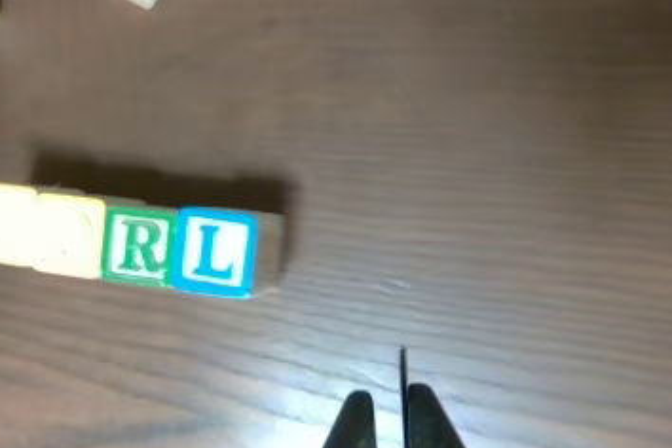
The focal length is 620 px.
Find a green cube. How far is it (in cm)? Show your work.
Pixel: (137, 253)
Edges: (136, 283), (140, 207)
Apparent size = sqrt((140 - 136)**2 + (283 - 207)**2) = 76 px
Real size ~ 2.8 cm
Depth = focal length * real size / apparent size = 620 * 2.8 / 76 = 22.8 cm
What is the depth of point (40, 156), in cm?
26.8
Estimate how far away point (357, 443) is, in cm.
7.7
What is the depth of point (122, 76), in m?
0.261
